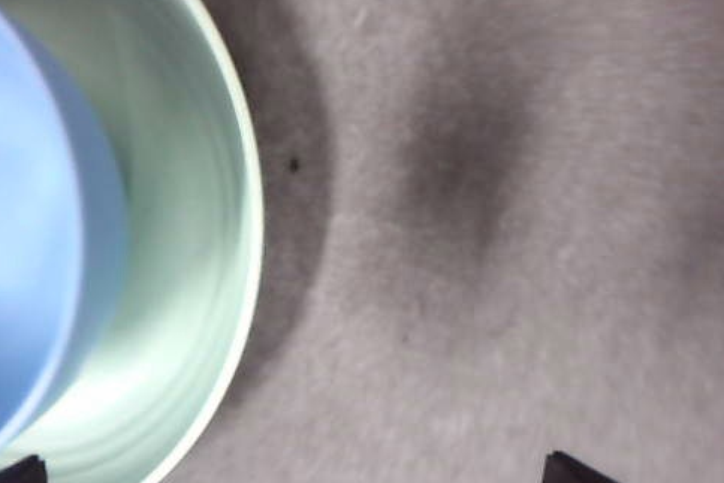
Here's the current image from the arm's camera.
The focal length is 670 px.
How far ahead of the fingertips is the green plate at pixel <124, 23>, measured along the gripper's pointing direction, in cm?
12.2
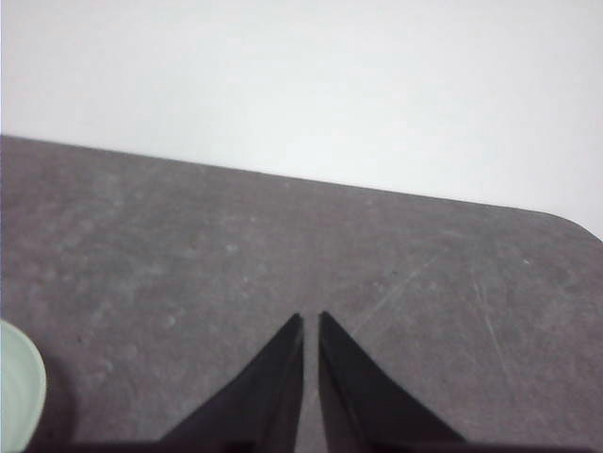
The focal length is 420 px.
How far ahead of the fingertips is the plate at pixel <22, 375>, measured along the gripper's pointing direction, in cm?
10.6
